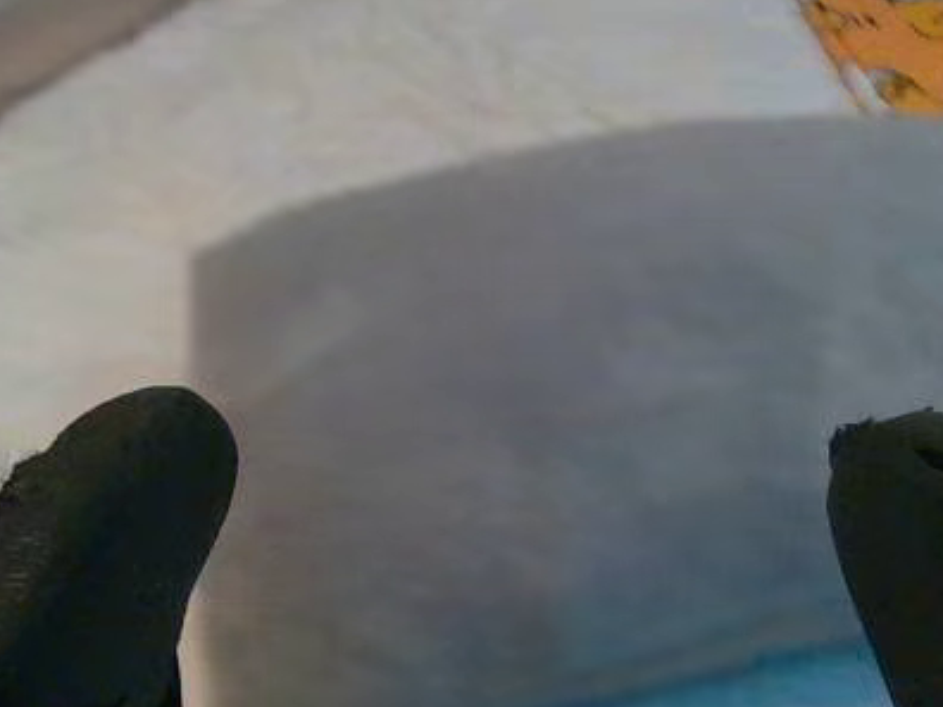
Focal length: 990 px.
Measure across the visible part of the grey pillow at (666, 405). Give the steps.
True size ≈ 19.2 cm
Edges: (587, 143), (744, 660)
Size in pixels = √((744 − 587)² + (660 − 143)²) = 540 px
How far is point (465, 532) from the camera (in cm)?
25.5
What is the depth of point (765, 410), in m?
0.28
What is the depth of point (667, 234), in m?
0.32
